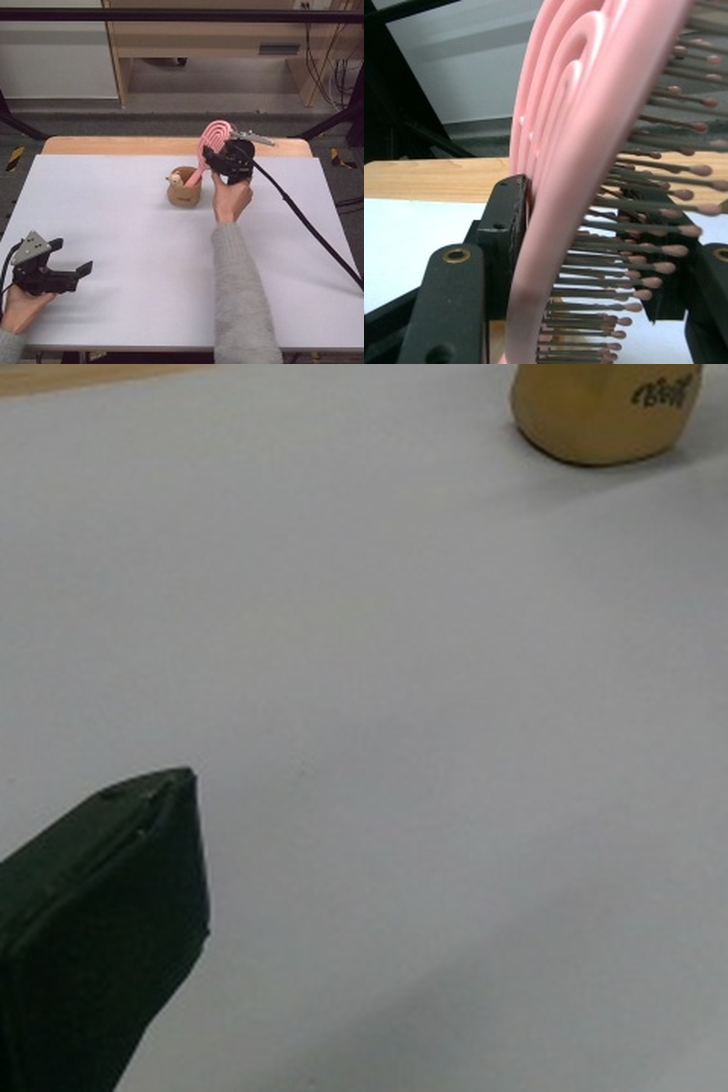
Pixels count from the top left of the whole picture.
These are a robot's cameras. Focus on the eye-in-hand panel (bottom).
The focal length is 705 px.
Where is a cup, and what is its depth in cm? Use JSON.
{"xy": [604, 398], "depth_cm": 29.3}
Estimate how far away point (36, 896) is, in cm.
6.2
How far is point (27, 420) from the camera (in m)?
0.302
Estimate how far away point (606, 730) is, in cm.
20.4
